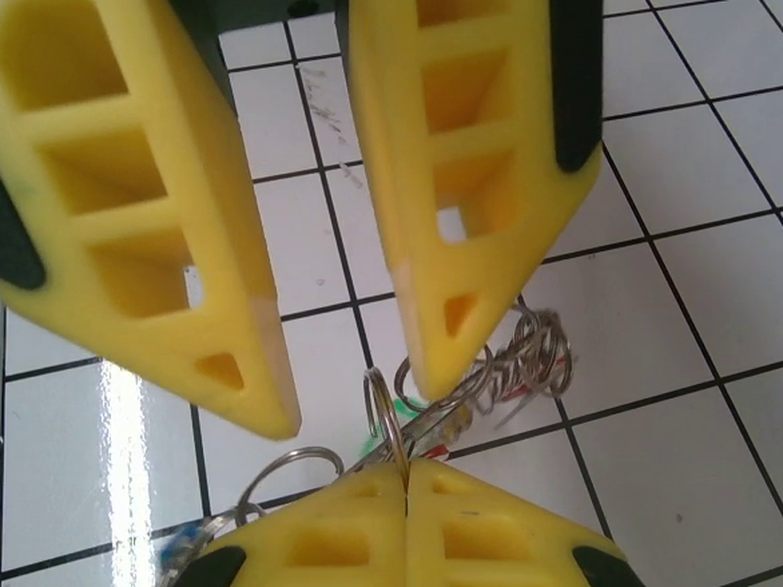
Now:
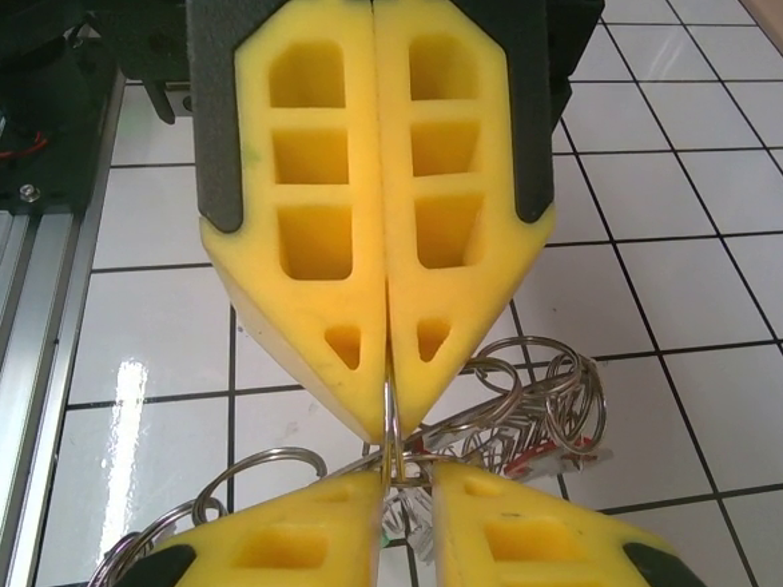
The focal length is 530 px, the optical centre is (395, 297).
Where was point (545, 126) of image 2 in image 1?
moved
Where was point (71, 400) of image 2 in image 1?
[9, 370]
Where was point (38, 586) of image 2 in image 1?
[5, 568]
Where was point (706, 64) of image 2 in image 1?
out of view
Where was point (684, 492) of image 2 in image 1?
[684, 383]
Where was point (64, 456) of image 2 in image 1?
[11, 432]
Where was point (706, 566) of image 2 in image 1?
[709, 455]
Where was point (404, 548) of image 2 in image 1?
hidden
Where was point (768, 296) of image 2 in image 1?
[764, 162]
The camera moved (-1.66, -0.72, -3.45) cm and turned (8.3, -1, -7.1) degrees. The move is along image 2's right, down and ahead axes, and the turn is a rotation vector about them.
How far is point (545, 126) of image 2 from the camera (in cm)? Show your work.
Same point in image 1: it moved, so can't triangulate
Estimated depth ≈ 7.9 cm
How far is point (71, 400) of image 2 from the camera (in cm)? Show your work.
Same point in image 1: (9, 370)
Lens distortion: small
Corrected for the turn = (9, 370) rotated by (-8.3, 1, 7.1) degrees = (3, 400)
Shift in x = 3 − 71 = -68 px
Pixels from centre = 3 − 395 = -392 px
Depth = (focal length × move right − pixels from centre × move ahead) ÷ shift = (530 × (-1.66) − (-392) × (-3.45)) ÷ (-68) = (-879.8 − 1352.4) ÷ (-68) = -2232.2 ÷ (-68) = 32.8 cm
